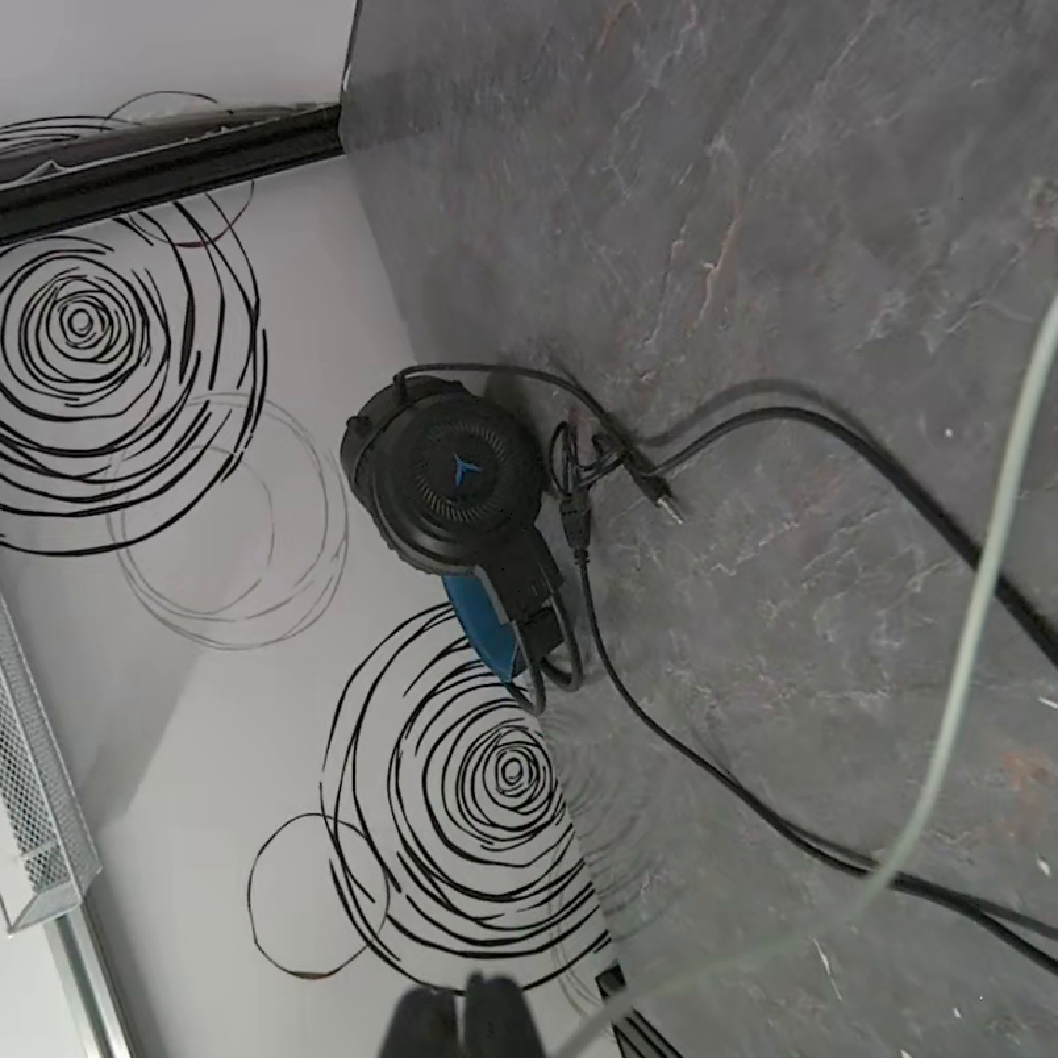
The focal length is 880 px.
**Determine the physical width of the black headphones. [cm]**
8.1 cm

**Roughly how long would you say the black headphones is in cm?**
17.4 cm

**Distance of the black headphones from the lens in cm?**
49.1 cm

